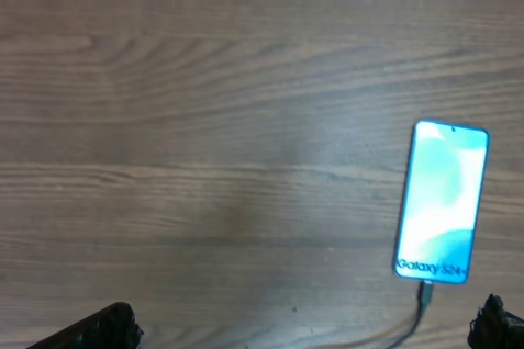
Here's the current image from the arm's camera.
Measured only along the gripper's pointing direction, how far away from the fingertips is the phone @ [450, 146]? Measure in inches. 10.6
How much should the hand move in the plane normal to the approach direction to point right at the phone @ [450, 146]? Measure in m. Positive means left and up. (-0.138, -0.038)
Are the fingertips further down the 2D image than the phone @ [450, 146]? yes
